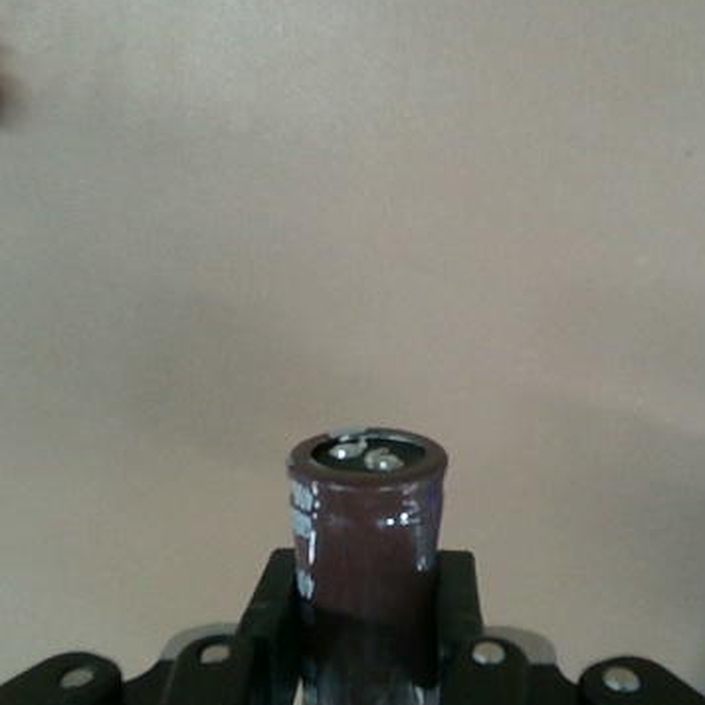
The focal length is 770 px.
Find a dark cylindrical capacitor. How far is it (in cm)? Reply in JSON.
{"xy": [365, 486], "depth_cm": 13.1}
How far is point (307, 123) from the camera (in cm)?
28.3
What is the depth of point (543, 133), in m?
0.269
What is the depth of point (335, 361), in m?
0.300
